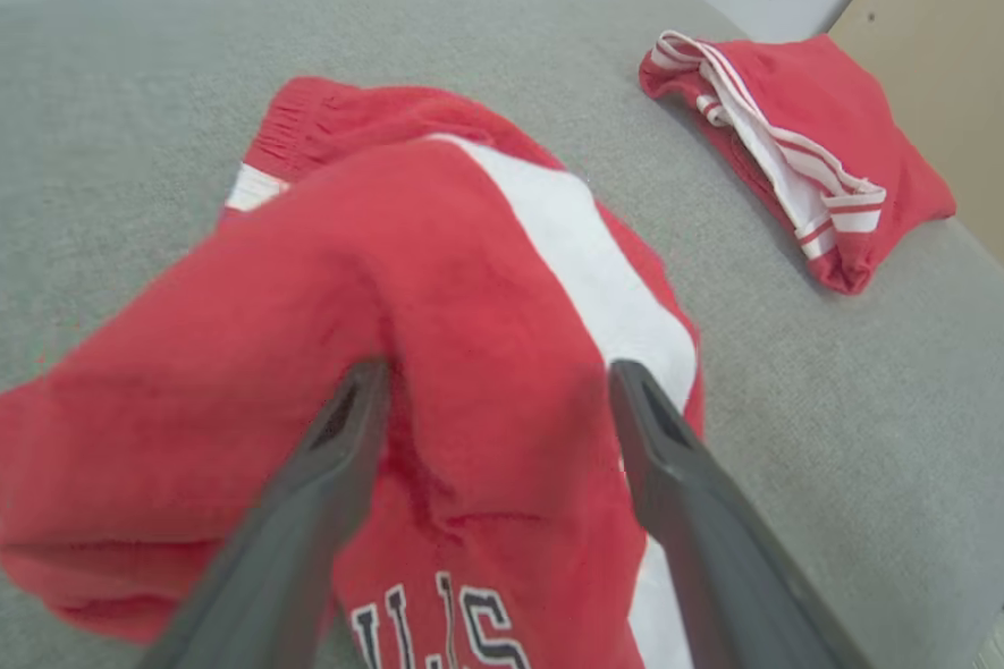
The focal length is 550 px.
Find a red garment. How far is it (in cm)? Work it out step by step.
Pixel: (789, 101)
Endpoints: (720, 43), (900, 238)
Size in pixels = √((900 - 720)² + (238 - 43)²) = 265 px
Actual size ≈ 14.5 cm
Depth = focal length · actual size / size in pixels = 550 · 14.5 / 265 = 30.1 cm
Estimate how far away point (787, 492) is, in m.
0.221
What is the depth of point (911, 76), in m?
0.939
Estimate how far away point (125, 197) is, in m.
0.183
